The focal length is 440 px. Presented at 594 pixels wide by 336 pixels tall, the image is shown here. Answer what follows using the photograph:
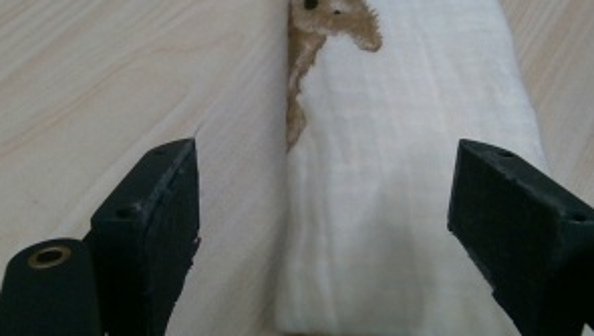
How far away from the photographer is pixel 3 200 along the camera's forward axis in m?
0.140

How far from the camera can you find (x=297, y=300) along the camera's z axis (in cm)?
12.6

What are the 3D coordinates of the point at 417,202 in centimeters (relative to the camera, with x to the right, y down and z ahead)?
(3.4, 1.0, 12.6)

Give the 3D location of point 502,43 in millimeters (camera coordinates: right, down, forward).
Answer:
(75, -46, 159)

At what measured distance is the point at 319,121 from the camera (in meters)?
0.143

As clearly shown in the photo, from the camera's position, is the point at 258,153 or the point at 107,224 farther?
the point at 258,153

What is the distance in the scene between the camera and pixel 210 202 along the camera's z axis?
0.141 metres

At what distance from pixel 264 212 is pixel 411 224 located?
46 mm

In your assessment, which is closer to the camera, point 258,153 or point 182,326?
point 182,326

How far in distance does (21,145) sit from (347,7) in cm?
12.7

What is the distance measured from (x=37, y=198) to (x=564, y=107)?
0.184 m

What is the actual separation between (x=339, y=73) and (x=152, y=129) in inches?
2.68

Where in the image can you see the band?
(405, 151)

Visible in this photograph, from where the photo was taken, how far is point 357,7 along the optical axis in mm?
163

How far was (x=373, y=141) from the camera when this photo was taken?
0.459 feet

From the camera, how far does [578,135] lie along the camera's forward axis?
6.01 inches

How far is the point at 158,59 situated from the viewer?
164 mm

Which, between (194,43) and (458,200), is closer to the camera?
(458,200)
